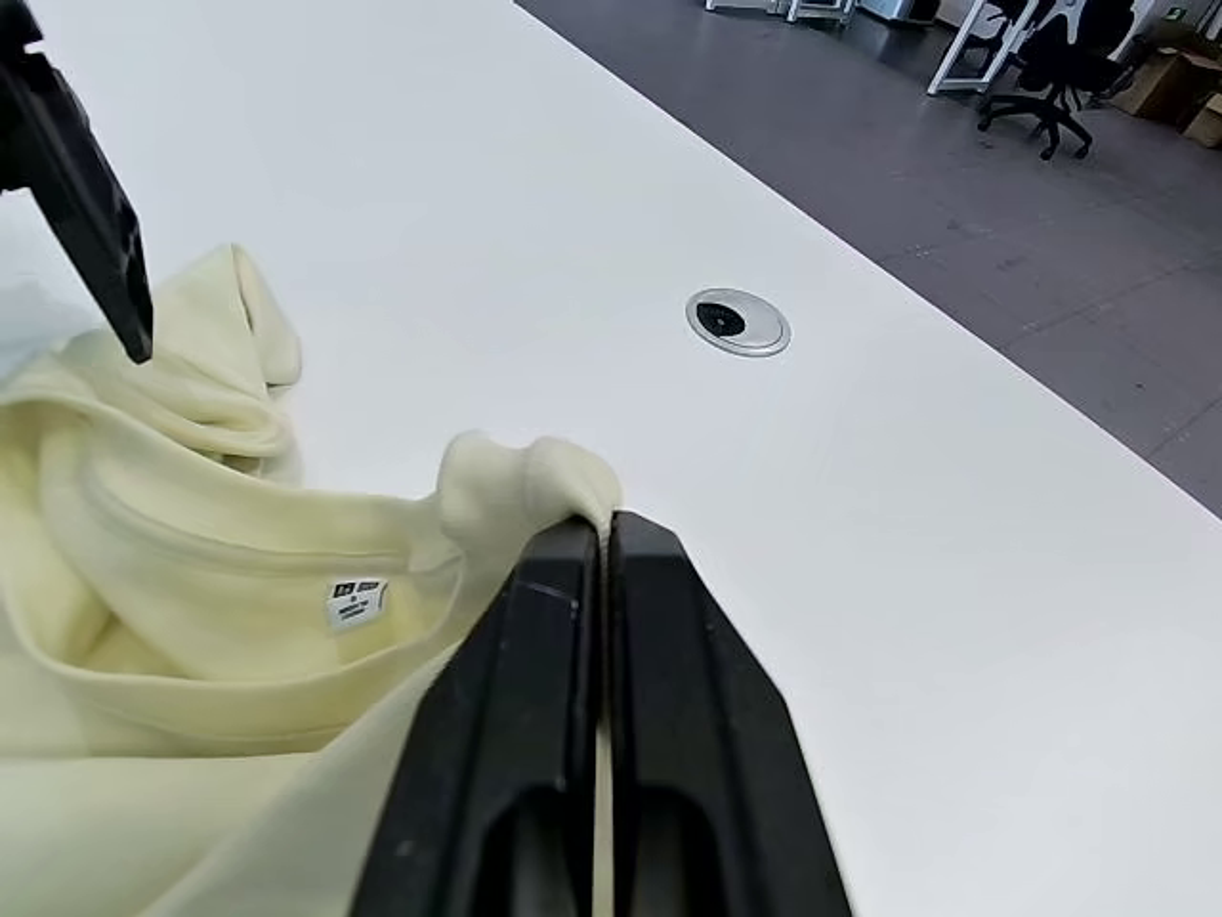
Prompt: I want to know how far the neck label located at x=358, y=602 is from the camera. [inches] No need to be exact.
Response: It's roughly 7 inches from the lens.

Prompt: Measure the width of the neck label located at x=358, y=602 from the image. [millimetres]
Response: It measures about 16 millimetres.

